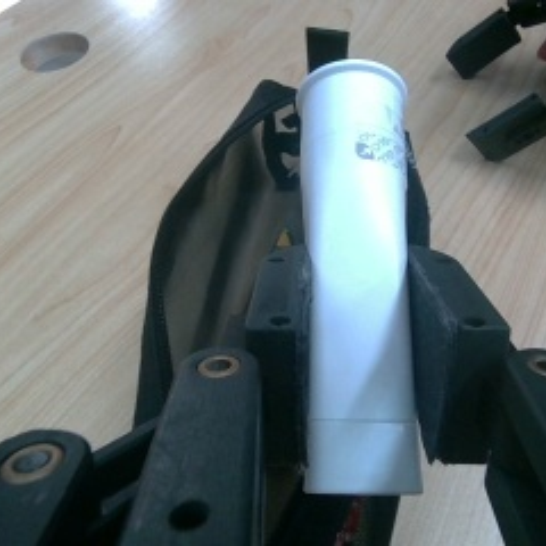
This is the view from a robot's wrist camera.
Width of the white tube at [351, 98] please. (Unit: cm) Approximately 1.9 cm.
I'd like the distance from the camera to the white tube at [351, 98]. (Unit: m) Approximately 0.118 m.
